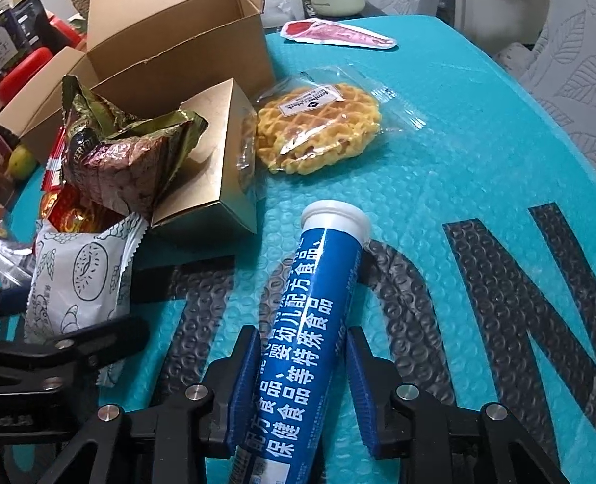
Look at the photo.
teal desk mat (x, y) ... [479, 155]
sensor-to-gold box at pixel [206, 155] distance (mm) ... 145
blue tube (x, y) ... [294, 361]
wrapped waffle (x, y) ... [319, 126]
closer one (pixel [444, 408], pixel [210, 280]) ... pixel [444, 408]
